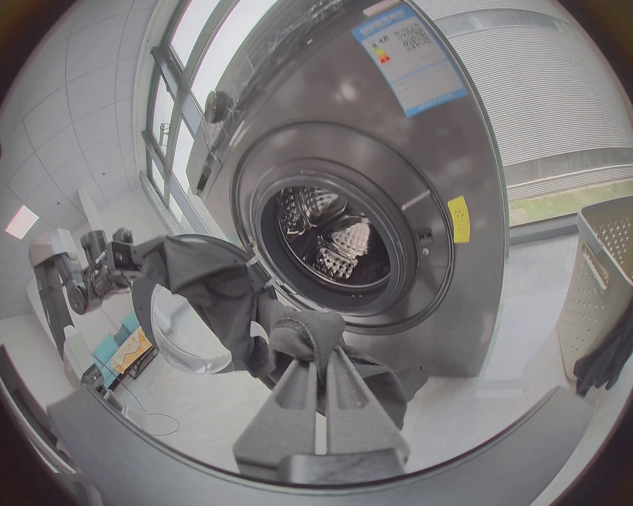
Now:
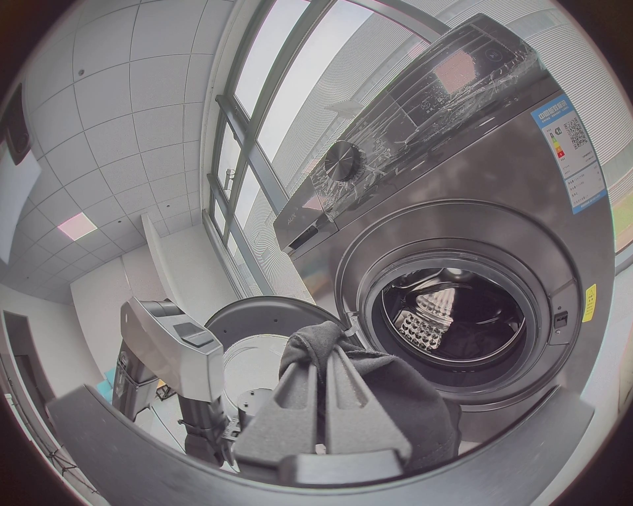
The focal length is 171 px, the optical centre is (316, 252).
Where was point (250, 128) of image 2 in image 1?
[184, 78]
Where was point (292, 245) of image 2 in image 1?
[198, 187]
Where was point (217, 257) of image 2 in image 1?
[160, 220]
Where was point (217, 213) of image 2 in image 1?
[155, 173]
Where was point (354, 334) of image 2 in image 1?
[257, 262]
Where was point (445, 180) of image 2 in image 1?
[279, 109]
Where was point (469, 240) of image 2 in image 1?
[309, 159]
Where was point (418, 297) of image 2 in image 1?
[333, 234]
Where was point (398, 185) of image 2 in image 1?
[249, 120]
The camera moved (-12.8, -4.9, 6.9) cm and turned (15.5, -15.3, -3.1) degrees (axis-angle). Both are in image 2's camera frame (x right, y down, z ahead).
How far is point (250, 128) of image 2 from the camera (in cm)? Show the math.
Match in image 1: (184, 78)
Lens distortion: too large to triangulate
Depth by eye ≈ 139.5 cm
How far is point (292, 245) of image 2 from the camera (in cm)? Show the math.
Match in image 1: (198, 187)
Lens distortion: too large to triangulate
Depth by eye ≈ 41.5 cm
